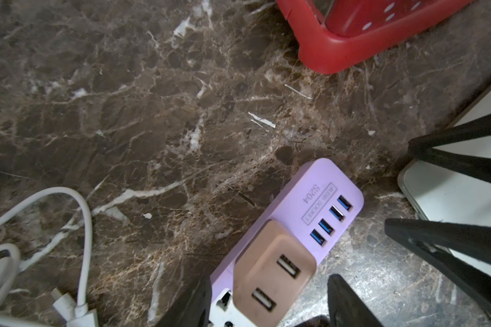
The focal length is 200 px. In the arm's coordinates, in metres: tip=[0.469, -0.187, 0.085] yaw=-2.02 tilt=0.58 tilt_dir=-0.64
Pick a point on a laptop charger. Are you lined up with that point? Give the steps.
Laptop charger: at (272, 278)
Spot straight below the gripper: (267, 284)
Offset right in the image ≈ 0.001 m
Offset up in the image ≈ 0.005 m
Image right, in the arm's axes = (cos(yaw), sin(yaw)) = (cos(-2.02), sin(-2.02)) = (-0.434, -0.901)
Image up, in the arm's axes = (-sin(yaw), cos(yaw)) = (0.901, -0.434)
Move = offset right * image right + offset up * image up = 0.001 * (-0.434, -0.901) + 0.005 * (0.901, -0.434) = (0.004, -0.003) m
Target = tip + move = (0.469, -0.187) + (0.004, -0.003) = (0.473, -0.190) m
Distance to move = sqrt(0.004^2 + (-0.003)^2) = 0.005 m
Lined up (within 0.02 m)? 0.005 < 0.02, so yes
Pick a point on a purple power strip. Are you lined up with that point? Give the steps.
Purple power strip: at (323, 193)
Spot straight below the gripper: (267, 284)
Offset right in the image ≈ 0.046 m
Offset up in the image ≈ 0.041 m
Image right, in the arm's axes = (cos(yaw), sin(yaw)) = (cos(-2.02), sin(-2.02)) = (-0.434, -0.901)
Image up, in the arm's axes = (-sin(yaw), cos(yaw)) = (0.901, -0.434)
Move = offset right * image right + offset up * image up = 0.046 * (-0.434, -0.901) + 0.041 * (0.901, -0.434) = (0.017, -0.059) m
Target = tip + move = (0.469, -0.187) + (0.017, -0.059) = (0.486, -0.246) m
Distance to move = sqrt(0.017^2 + (-0.059)^2) = 0.061 m
Lined up (within 0.02 m)? 0.061 >= 0.02, so no
